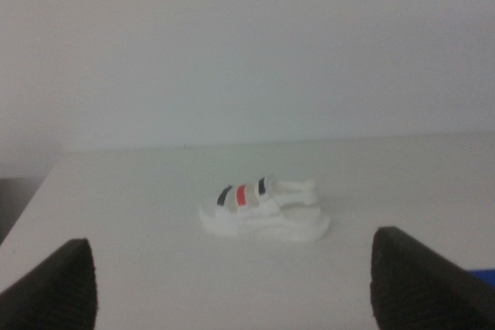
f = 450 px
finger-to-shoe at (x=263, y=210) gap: 33 cm
